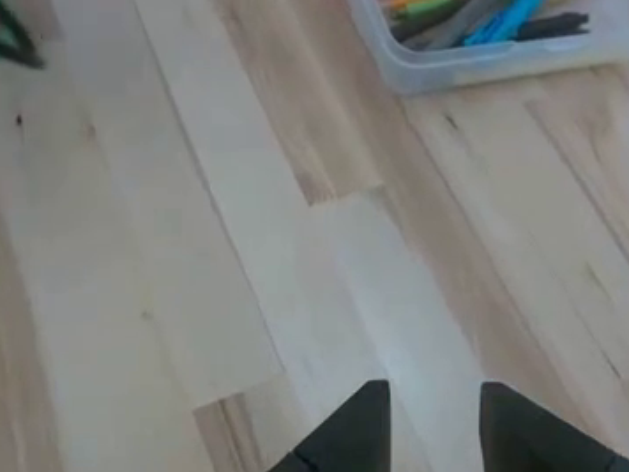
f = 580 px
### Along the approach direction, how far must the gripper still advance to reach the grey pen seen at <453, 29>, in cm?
29.0

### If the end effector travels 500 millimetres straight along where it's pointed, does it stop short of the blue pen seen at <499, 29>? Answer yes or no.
no

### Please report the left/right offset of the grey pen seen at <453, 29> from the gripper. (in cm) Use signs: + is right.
3.1

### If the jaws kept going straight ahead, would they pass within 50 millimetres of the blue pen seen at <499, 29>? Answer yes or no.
no

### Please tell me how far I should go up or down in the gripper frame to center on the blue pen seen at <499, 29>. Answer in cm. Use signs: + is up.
9.0

